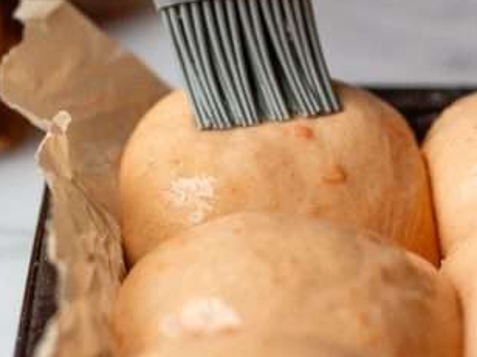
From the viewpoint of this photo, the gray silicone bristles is 25 in away.
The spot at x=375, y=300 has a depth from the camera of 22 in.
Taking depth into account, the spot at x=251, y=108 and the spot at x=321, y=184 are 1 in apart.
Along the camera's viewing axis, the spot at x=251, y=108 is 25 in out.
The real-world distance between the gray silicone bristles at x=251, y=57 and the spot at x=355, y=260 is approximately 4 in.
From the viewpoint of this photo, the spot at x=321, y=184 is 24 in away.
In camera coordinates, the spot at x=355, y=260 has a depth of 22 in.
